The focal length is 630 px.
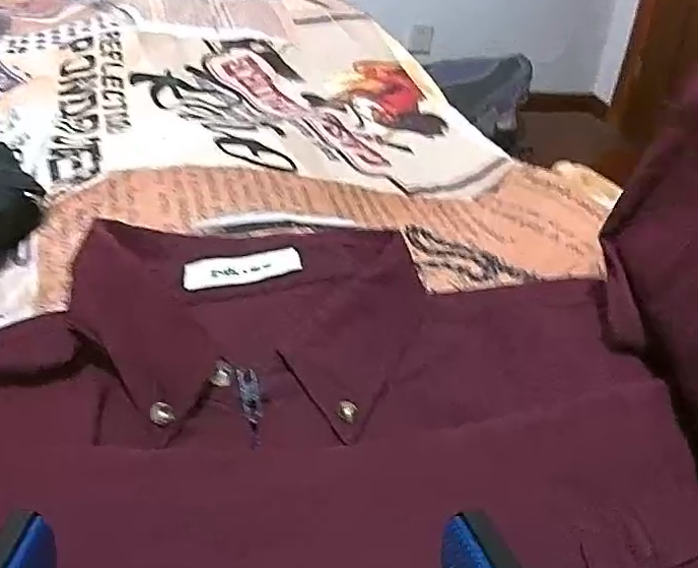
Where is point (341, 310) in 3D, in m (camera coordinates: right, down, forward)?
(-0.004, 0.014, 0.333)

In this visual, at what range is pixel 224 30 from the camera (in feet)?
2.30

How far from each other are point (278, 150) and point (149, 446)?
0.926 feet

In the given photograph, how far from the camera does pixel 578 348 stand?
0.32 meters

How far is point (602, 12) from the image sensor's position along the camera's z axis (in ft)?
6.72

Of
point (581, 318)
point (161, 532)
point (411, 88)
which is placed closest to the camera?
point (161, 532)

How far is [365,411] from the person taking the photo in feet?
0.99

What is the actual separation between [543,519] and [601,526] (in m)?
0.03

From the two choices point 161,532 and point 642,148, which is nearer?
point 161,532

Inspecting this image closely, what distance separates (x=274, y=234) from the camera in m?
0.38

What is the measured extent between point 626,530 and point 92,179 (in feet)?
1.26

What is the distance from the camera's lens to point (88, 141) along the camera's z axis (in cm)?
47.5

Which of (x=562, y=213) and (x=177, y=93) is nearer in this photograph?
(x=562, y=213)

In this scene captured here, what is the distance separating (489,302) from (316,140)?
0.24m

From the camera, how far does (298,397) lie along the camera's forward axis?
298mm

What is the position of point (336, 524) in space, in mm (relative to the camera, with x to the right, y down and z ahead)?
(-3, 96, 238)

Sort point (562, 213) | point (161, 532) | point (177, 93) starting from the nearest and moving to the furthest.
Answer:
point (161, 532), point (562, 213), point (177, 93)

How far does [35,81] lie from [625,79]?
7.013 feet

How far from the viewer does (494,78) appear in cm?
166.3

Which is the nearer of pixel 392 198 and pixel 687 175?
pixel 687 175

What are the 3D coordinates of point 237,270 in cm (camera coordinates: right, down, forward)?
(-6.3, -0.8, 35.1)

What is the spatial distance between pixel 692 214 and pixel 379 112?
0.45 meters

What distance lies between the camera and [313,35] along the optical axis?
0.76m
